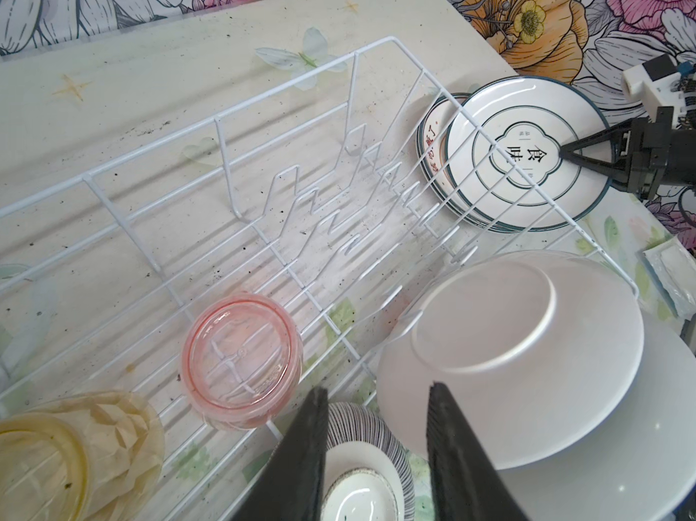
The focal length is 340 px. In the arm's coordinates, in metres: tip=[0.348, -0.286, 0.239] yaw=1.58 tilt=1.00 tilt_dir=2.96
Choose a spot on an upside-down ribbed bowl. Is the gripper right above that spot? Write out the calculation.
Upside-down ribbed bowl: pixel (368, 470)
Spot straight below the gripper: (300, 414)
Gap right in the picture ≈ 0.038 m
Gap up in the picture ≈ -0.029 m
Picture right, in the arm's axes = (cos(yaw), sin(yaw)) = (cos(1.58), sin(1.58)) = (-0.009, 1.000)
Picture up, in the arm's axes = (-sin(yaw), cos(yaw)) = (-1.000, -0.009)
Move = gap right × picture right + gap up × picture up = 0.038 × (-0.009, 1.000) + (-0.029) × (-1.000, -0.009) = (0.029, 0.038) m
Target = tip + move = (0.348, -0.286) + (0.029, 0.038) = (0.377, -0.248) m
Length of the move = √(0.029² + 0.038²) = 0.048 m
Lined up (within 0.02 m)? 0.048 ≥ 0.02, so no
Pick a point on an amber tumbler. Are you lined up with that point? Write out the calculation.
Amber tumbler: pixel (43, 460)
Spot straight below the gripper: (300, 414)
Gap right in the picture ≈ -0.119 m
Gap up in the picture ≈ -0.016 m
Picture right, in the arm's axes = (cos(yaw), sin(yaw)) = (cos(1.58), sin(1.58)) = (-0.009, 1.000)
Picture up, in the arm's axes = (-sin(yaw), cos(yaw)) = (-1.000, -0.009)
Move = gap right × picture right + gap up × picture up = -0.119 × (-0.009, 1.000) + (-0.016) × (-1.000, -0.009) = (0.017, -0.119) m
Target = tip + move = (0.348, -0.286) + (0.017, -0.119) = (0.365, -0.405) m
Length of the move = √(0.017² + (-0.119)²) = 0.120 m
Lined up (within 0.02 m)? 0.120 ≥ 0.02, so no
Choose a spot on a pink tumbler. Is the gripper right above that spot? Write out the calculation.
Pink tumbler: pixel (242, 362)
Spot straight below the gripper: (300, 414)
Gap right in the picture ≈ -0.045 m
Gap up in the picture ≈ 0.023 m
Picture right, in the arm's axes = (cos(yaw), sin(yaw)) = (cos(1.58), sin(1.58)) = (-0.009, 1.000)
Picture up, in the arm's axes = (-sin(yaw), cos(yaw)) = (-1.000, -0.009)
Move = gap right × picture right + gap up × picture up = -0.045 × (-0.009, 1.000) + 0.023 × (-1.000, -0.009) = (-0.023, -0.045) m
Target = tip + move = (0.348, -0.286) + (-0.023, -0.045) = (0.325, -0.331) m
Length of the move = √((-0.023)² + (-0.045)²) = 0.051 m
Lined up (within 0.02 m)? 0.051 ≥ 0.02, so no
